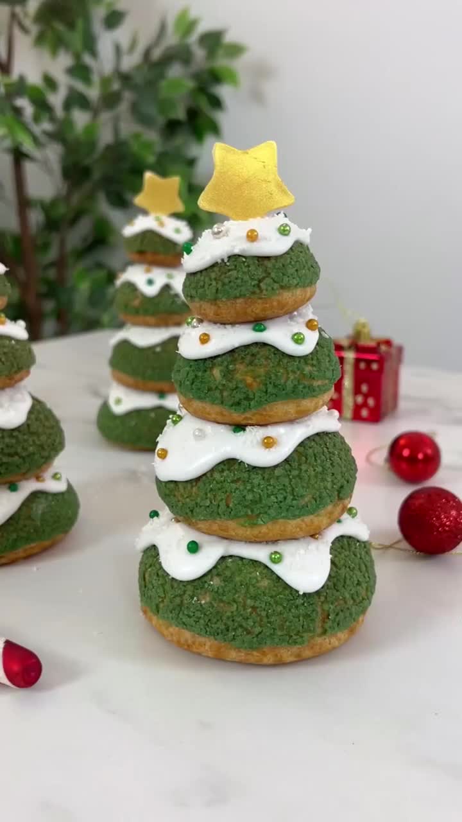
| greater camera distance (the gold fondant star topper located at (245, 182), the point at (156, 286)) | The point at (156, 286) |
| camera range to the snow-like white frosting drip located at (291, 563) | 373 millimetres |
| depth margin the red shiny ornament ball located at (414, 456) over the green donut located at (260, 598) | 149 millimetres |
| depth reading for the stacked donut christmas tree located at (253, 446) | 369 millimetres |
